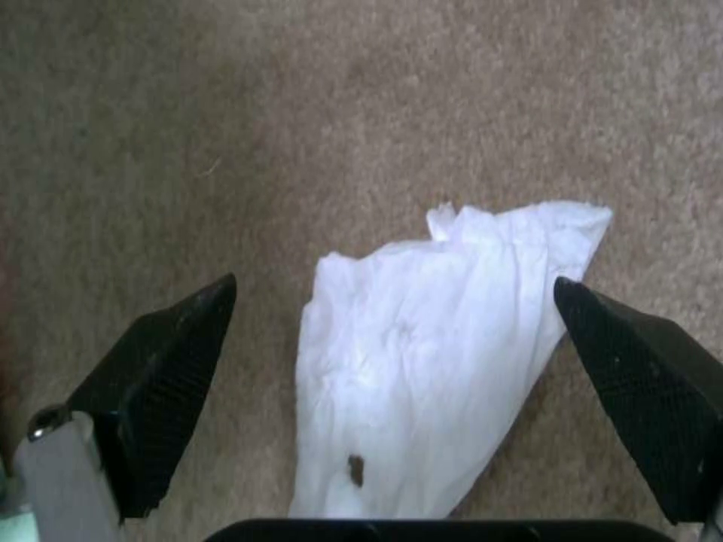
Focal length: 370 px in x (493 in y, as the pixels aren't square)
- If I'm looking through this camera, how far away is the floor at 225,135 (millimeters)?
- Close to 159 millimeters.
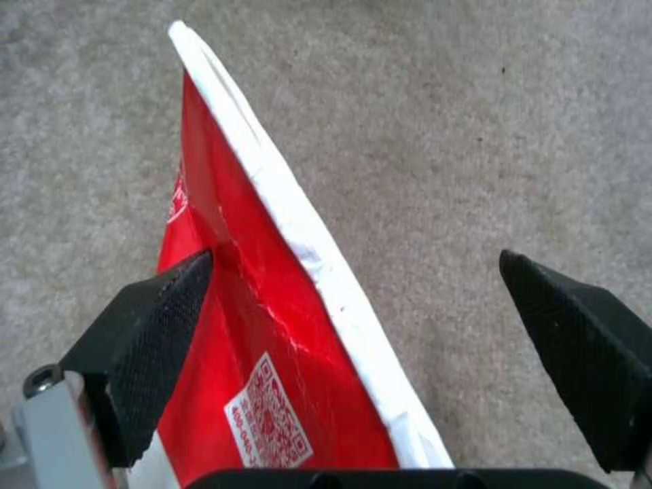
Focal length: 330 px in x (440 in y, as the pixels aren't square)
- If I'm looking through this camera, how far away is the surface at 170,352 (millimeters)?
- Close to 94 millimeters.
